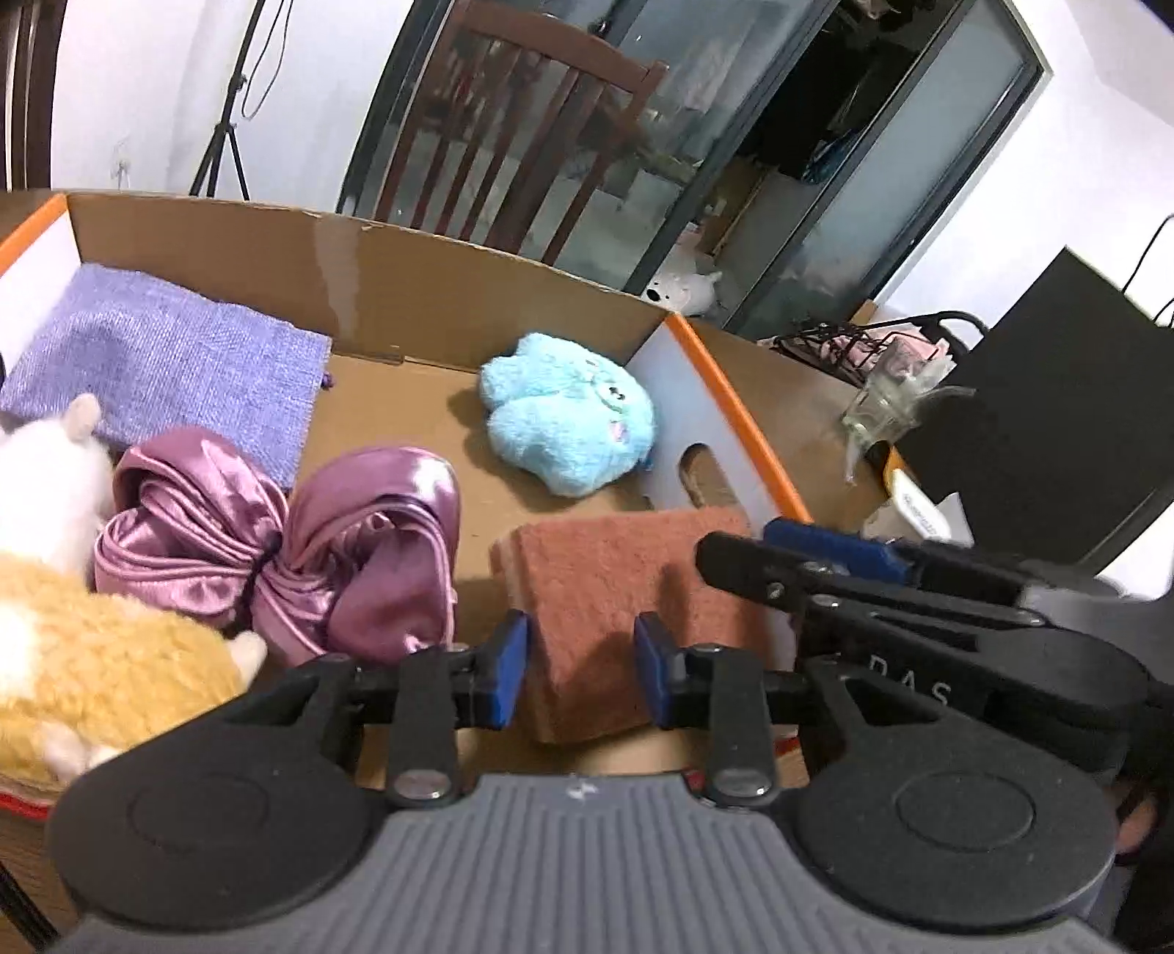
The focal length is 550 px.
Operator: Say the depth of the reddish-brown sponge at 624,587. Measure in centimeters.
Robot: 16.2 centimeters or so.
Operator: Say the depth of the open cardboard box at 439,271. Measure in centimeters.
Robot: 24.2 centimeters or so.
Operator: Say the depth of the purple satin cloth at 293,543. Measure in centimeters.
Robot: 13.0 centimeters or so.
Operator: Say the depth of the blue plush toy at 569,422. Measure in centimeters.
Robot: 24.3 centimeters or so.
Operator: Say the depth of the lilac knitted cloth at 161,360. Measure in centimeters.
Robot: 15.2 centimeters or so.
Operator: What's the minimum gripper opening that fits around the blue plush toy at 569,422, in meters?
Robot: Around 0.088 meters across.
